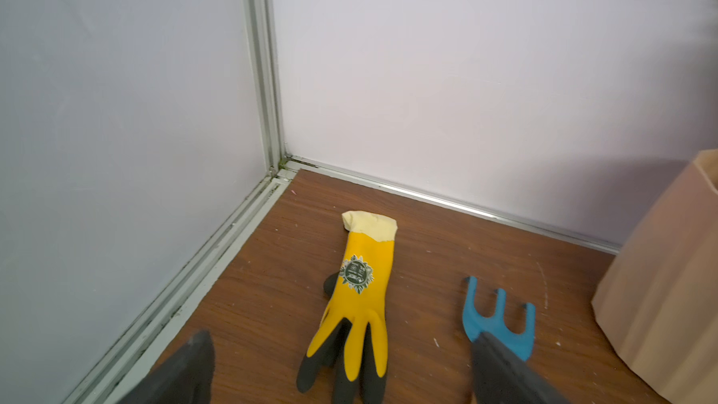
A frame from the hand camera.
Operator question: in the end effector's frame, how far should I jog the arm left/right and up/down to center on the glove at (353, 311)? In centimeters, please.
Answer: Right 1.4 cm; down 15.0 cm.
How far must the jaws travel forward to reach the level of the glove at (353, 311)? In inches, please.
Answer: Roughly 5.3 in.
